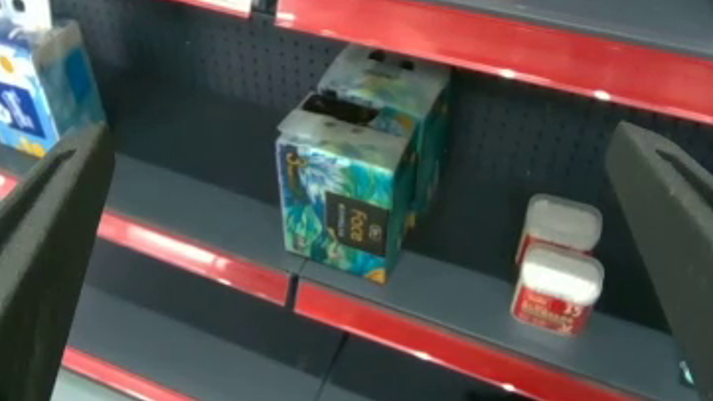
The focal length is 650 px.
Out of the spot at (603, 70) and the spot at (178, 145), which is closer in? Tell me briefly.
The spot at (603, 70) is the nearer one.
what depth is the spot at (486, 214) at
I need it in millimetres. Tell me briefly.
839 mm from the camera.
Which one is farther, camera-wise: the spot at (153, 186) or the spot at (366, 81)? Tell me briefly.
The spot at (153, 186), I'd say.
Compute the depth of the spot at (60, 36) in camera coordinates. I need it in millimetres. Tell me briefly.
Depth: 762 mm.
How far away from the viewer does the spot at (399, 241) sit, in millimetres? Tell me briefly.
Somewhere near 760 mm.
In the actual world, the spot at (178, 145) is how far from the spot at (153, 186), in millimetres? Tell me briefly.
The distance is about 80 mm.
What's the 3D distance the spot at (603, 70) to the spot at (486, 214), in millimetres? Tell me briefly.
approx 400 mm
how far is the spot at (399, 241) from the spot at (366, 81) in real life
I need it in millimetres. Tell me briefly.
Best guess: 187 mm.
